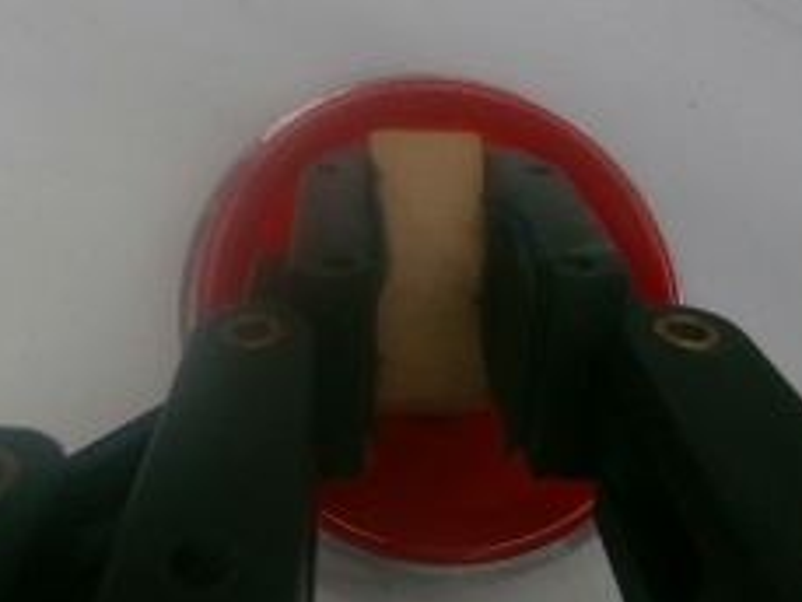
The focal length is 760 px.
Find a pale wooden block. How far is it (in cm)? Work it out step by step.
Location: (429, 281)
Edge pixels: (426, 133), (434, 413)
Size in pixels = √((434 − 426)² + (413 − 133)²) = 280 px
Physical size ≈ 3.5 cm
Depth = focal length × physical size / size in pixels = 760 × 3.5 / 280 = 9.5 cm
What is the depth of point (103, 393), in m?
0.124
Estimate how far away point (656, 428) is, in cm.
6.2
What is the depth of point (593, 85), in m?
0.152
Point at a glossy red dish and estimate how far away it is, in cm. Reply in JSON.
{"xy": [432, 491], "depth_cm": 10.8}
